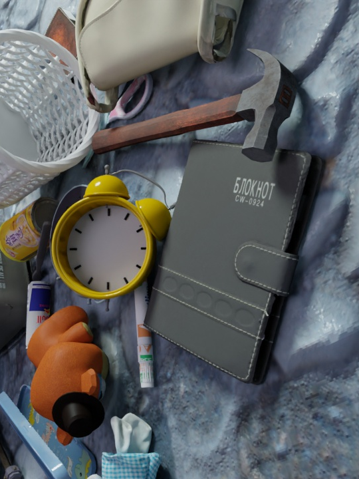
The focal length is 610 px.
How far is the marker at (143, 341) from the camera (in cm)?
67.9
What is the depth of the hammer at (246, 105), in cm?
64.8
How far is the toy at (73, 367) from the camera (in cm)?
71.2
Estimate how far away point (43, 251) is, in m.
0.830
